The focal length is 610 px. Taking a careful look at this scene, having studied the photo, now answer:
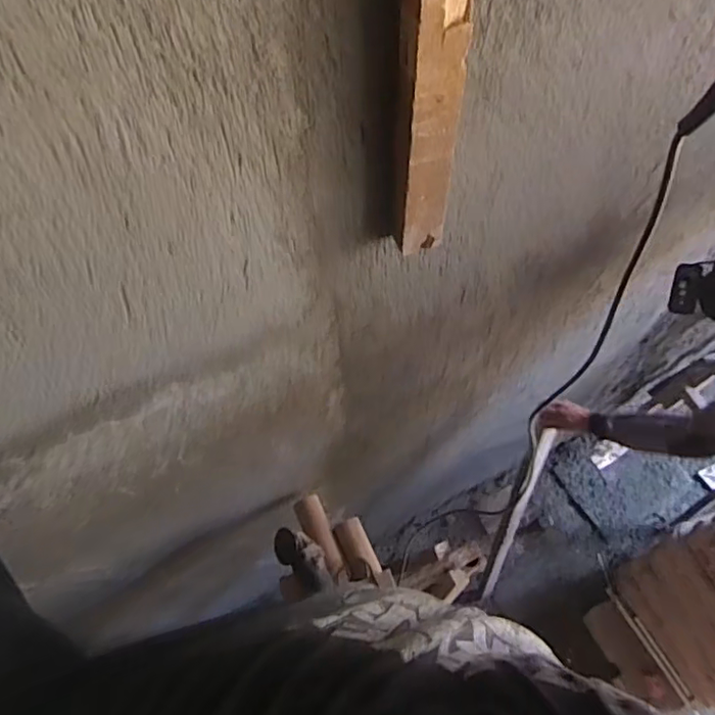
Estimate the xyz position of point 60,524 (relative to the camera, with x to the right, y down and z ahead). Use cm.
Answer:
(-53.6, 30.1, 109.9)

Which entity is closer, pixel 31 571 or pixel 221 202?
pixel 221 202

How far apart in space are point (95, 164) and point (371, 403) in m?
0.87

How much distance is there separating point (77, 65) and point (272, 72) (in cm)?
16.2

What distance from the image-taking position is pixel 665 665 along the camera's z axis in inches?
92.42

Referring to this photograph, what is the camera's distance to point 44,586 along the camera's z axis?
4.345 ft

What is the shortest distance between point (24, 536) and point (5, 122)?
82.8 centimetres

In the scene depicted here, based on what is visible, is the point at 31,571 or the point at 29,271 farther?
the point at 31,571

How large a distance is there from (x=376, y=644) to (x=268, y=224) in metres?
0.51

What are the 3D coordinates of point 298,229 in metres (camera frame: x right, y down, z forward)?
(-0.071, -0.156, 0.738)

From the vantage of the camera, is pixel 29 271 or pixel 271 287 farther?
pixel 271 287

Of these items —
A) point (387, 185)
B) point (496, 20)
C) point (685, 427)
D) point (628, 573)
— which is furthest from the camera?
point (628, 573)

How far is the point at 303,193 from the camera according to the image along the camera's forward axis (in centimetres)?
69.1

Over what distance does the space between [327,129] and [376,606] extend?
18.17 inches

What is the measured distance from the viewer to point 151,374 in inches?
33.72

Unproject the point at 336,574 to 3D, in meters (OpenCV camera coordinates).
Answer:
(-0.050, 0.521, 1.461)

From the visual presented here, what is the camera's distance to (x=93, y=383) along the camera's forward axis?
0.82 metres

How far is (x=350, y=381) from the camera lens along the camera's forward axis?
46.60 inches

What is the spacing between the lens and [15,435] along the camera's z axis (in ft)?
2.78

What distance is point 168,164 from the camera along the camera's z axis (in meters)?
0.58

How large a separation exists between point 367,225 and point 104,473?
0.63 m

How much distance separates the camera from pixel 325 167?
26.46 inches

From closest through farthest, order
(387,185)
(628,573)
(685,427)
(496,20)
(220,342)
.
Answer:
1. (496,20)
2. (387,185)
3. (220,342)
4. (685,427)
5. (628,573)
